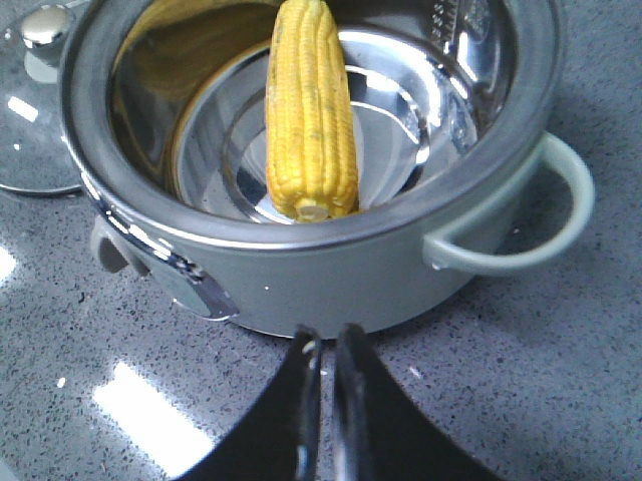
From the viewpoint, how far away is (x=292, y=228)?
0.194 metres

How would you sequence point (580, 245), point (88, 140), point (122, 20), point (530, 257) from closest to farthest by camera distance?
1. point (530, 257)
2. point (88, 140)
3. point (122, 20)
4. point (580, 245)

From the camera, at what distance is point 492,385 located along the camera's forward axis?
0.280 metres

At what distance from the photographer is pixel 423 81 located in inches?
12.57

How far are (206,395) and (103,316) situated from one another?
9.2 cm

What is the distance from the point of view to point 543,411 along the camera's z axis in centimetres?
27.1

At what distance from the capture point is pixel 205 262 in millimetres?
212

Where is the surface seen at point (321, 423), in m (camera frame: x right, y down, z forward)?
(-0.001, 0.040, 0.103)

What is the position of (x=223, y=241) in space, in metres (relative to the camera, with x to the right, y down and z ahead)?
(-0.041, 0.004, 0.195)

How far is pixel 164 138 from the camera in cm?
30.4

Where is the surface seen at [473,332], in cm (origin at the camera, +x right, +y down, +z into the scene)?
(8.9, 6.1, 29.5)

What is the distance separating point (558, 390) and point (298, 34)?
0.839ft

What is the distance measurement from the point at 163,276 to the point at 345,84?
0.149m

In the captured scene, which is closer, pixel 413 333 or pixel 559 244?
pixel 559 244

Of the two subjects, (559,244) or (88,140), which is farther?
(88,140)

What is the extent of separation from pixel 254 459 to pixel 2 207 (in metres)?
0.394

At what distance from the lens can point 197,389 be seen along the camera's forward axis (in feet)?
0.974

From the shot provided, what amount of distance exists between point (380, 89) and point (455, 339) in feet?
0.565

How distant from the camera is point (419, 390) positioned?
283 mm

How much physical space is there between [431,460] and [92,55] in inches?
10.54

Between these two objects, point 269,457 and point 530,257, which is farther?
point 530,257

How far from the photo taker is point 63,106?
0.235m

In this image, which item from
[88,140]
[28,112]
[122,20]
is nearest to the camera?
[88,140]
